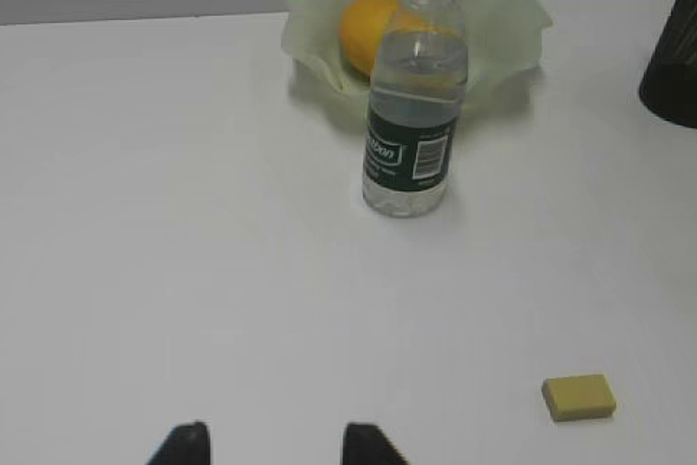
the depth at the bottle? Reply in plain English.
About 42.0 cm from the camera.

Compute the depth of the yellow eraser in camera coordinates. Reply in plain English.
Roughly 38.5 cm from the viewpoint.

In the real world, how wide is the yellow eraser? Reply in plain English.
About 2.3 cm across.

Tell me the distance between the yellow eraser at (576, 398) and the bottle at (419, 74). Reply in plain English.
Close to 20.4 cm.

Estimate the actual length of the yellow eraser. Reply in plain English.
It comes to about 3.4 cm.

